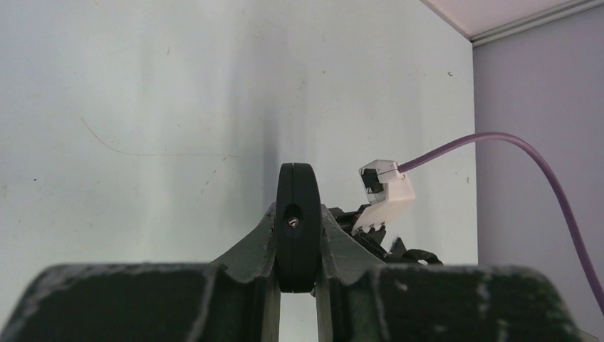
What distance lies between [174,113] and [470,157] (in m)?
0.759

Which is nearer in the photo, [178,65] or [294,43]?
[178,65]

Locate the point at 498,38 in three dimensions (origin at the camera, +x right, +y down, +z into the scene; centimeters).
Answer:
(54.7, -37.3, 85.3)

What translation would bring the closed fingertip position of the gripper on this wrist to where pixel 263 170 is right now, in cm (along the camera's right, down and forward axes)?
(-5.0, -2.0, 24.1)

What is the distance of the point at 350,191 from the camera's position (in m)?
0.494

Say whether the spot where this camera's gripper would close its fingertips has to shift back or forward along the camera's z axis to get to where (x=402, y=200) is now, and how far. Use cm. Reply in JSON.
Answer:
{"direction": "forward", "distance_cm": 14.4}

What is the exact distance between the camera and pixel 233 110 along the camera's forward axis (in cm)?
36.6

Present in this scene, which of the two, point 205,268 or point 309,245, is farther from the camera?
point 309,245

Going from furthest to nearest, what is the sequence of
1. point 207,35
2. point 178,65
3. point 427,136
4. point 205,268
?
1. point 427,136
2. point 207,35
3. point 178,65
4. point 205,268

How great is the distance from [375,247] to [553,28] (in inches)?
32.95

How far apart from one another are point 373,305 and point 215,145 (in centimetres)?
33.3

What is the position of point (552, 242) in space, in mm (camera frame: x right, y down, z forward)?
(607, 174, 742)

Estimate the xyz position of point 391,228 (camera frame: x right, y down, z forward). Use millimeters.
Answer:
(160, 105, 564)

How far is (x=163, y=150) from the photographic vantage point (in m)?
0.312

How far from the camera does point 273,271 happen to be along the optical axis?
3.08 inches

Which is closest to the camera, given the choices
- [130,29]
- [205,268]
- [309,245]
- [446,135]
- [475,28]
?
[205,268]

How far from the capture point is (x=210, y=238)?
341mm

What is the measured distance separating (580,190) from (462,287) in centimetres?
92.1

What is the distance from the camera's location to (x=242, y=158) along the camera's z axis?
37.1 centimetres

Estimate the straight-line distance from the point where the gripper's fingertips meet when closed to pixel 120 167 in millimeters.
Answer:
221

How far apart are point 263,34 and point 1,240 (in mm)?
337

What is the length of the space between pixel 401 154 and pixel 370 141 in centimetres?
9.6

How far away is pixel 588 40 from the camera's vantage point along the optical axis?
0.715 meters

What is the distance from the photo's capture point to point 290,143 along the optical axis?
42.0cm

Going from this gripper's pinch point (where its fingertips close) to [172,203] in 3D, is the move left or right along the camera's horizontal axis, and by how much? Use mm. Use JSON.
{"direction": "left", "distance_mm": 135}

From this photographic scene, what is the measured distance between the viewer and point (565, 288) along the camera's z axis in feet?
2.357

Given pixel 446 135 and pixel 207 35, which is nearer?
pixel 207 35
